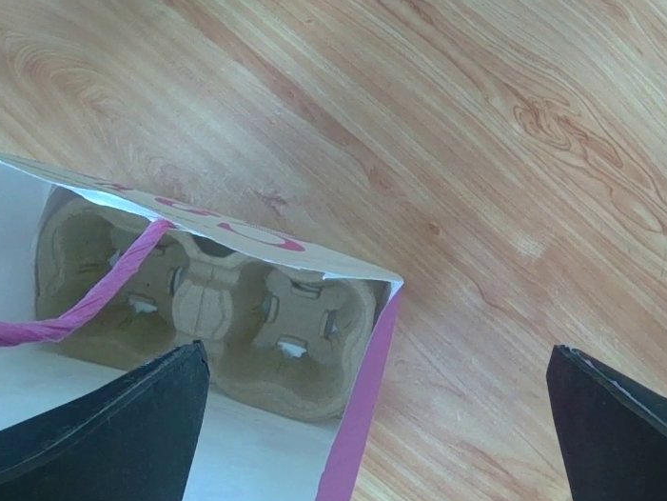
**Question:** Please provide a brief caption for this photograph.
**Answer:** Paper bag containing a moulded pulp carrier

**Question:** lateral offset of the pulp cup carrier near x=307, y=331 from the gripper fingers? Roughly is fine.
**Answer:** left 47 mm

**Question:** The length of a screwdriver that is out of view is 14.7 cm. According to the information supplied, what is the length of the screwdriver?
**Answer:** The screwdriver is stated to be 14.7 cm long.

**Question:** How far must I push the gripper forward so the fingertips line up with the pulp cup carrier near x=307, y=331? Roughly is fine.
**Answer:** 156 mm

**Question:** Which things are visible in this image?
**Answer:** The image shows a white and pink paper bag with a twisted pink handle, a brown moulded pulp carrier inside it, a wood-grain surface and two dark gripper fingers.

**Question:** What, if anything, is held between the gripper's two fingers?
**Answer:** Nothing appears to be held between the gripper's fingers.

